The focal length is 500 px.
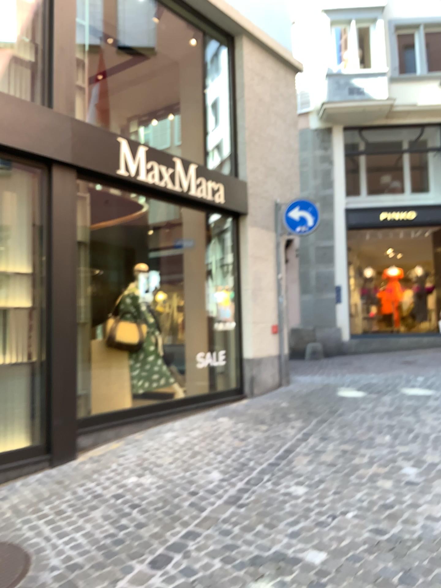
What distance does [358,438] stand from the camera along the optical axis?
448 centimetres

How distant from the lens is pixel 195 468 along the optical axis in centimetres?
403

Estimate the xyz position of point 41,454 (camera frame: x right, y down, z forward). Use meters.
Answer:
(-1.58, 1.43, 4.38)

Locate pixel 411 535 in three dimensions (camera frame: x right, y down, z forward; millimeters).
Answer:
(1031, 1320, 2703)

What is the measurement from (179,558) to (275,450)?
1795mm

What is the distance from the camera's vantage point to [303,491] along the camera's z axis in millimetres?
3439

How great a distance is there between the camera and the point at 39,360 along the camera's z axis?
14.2ft

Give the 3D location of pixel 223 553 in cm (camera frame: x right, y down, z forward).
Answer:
(1, 143, 272)

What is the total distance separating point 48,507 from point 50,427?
3.39 ft

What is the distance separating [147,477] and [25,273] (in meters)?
2.00

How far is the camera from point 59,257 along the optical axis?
177 inches

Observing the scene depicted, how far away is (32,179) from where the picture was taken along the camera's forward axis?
14.5ft

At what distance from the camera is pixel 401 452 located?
399 centimetres

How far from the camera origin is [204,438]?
480 centimetres

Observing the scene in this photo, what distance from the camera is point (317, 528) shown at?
2.90 meters
